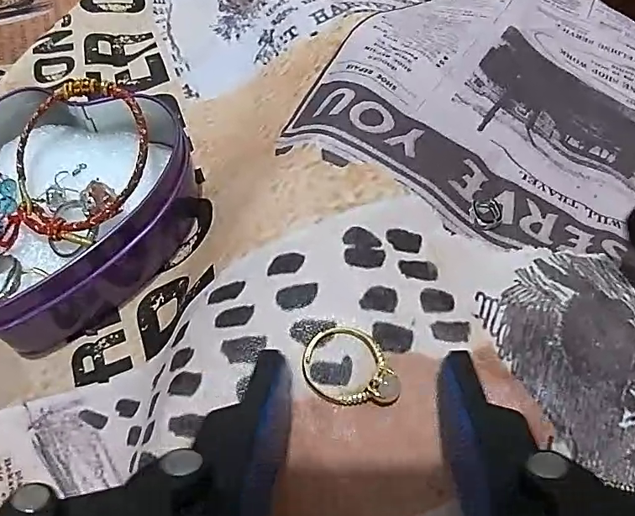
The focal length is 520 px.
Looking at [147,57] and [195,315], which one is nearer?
[195,315]

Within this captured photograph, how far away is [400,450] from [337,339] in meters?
0.03

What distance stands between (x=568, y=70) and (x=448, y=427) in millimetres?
209

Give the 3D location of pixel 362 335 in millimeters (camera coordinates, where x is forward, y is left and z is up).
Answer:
(130, -11, -20)

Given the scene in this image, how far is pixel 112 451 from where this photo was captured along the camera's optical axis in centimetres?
14.7

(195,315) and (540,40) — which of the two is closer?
(195,315)

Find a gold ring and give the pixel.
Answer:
[351, 369]

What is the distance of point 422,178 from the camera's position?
16.0 cm

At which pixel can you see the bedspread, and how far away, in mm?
(534, 75), 221 mm

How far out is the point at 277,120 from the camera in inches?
7.74

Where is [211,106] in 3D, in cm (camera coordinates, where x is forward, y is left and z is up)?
(22.1, 4.8, 6.7)

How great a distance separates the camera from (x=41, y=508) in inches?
2.64

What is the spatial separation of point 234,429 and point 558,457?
0.06 meters

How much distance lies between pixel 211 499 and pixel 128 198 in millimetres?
119

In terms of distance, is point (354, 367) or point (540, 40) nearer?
point (354, 367)

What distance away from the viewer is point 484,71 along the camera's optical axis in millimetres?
208

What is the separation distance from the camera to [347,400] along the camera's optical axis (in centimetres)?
12.1

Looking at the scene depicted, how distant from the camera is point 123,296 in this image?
17.5 centimetres

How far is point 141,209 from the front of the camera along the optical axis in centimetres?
15.9
